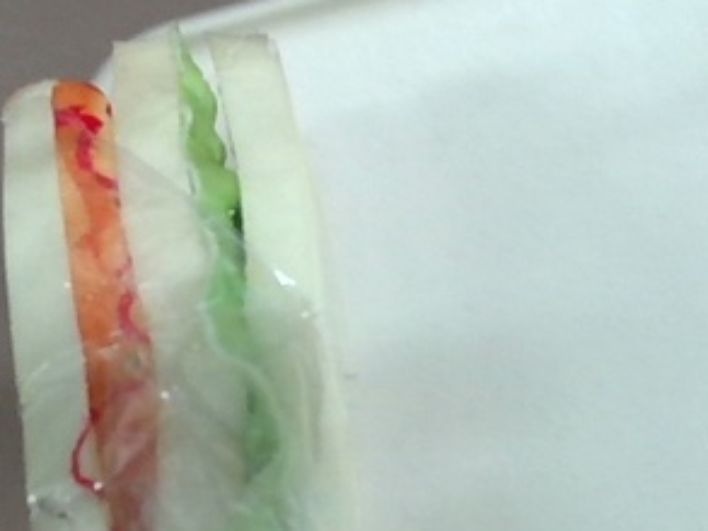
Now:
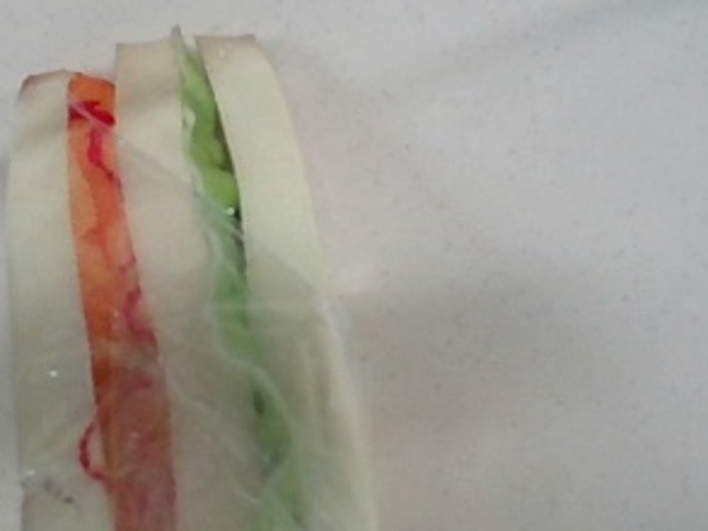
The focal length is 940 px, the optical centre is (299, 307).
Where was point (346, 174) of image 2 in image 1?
[577, 336]
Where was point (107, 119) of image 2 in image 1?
moved
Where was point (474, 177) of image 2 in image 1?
[673, 339]
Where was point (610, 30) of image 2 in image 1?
out of view
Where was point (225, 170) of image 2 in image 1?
moved
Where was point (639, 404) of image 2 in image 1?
out of view
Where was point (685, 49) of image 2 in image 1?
out of view
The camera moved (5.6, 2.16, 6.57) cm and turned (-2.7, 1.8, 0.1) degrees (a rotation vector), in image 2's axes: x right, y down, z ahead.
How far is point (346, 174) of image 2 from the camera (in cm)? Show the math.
In image 1: (577, 336)
Lens distortion: small
Corrected for the turn = (577, 336) rotated by (2.7, -1.8, -0.1) degrees = (545, 291)
Disparity in x = 545 - 346 = 199 px
Pixels from centre = 545 - 299 = 246 px
Depth = (focal length * move right - pixels from centre * move ahead) / disparity = (940 * 5.6 - 246 * 6.57) / 199 = (5264 - 1616.22) / 199 = 3647.78 / 199 = 18.3 cm
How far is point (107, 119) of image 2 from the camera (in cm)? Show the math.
In image 1: it moved, so can't triangulate
Depth: about 14.9 cm
